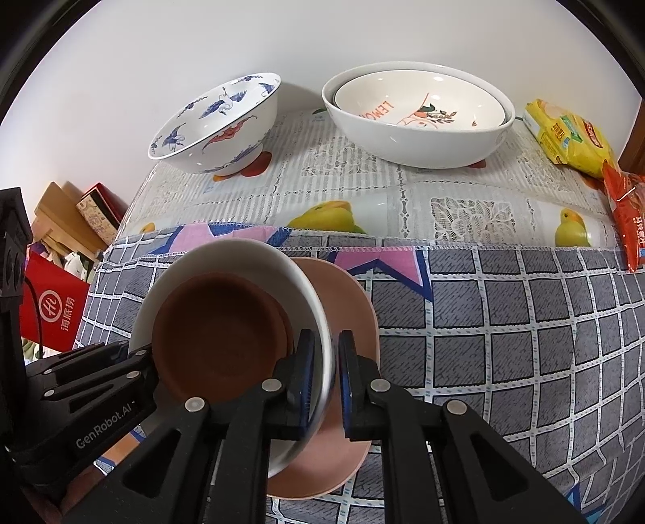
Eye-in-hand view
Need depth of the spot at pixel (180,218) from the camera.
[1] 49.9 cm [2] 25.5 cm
2
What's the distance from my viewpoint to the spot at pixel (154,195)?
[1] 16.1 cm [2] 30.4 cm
2
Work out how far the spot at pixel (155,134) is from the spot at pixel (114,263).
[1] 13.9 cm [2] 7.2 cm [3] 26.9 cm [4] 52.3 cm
3
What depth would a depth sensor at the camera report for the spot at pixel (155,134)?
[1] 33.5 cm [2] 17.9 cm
1
